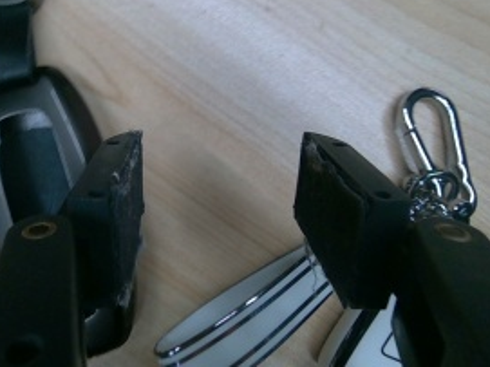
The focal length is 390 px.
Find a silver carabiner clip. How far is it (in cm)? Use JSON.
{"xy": [438, 183], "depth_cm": 13.1}
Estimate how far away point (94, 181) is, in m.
0.076
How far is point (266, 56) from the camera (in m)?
0.137
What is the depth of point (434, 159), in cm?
13.8
